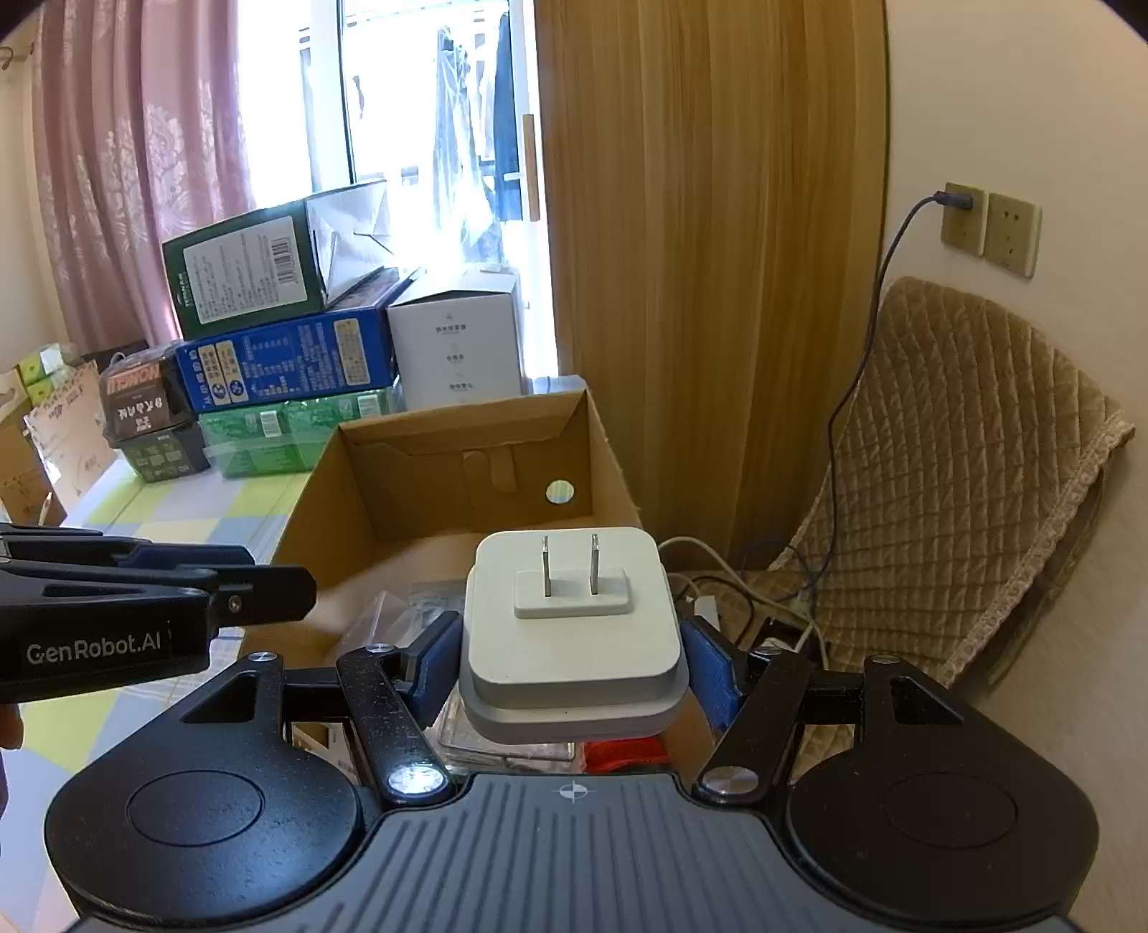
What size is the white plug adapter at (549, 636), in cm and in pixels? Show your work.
Physical size ~ 4.9 cm
Edge pixels: (463, 640), (679, 631)
Size in the image = sqrt((679 - 463)**2 + (640 - 631)**2) = 216 px
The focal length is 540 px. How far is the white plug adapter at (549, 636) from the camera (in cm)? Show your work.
Depth = focal length * physical size / size in the image = 540 * 4.9 / 216 = 12.2 cm
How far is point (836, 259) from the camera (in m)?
0.66
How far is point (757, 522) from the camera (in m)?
0.94
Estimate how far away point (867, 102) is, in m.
0.52
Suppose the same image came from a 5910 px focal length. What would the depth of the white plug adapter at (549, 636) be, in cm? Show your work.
Depth = focal length * physical size / size in the image = 5910 * 4.9 / 216 = 134.1 cm
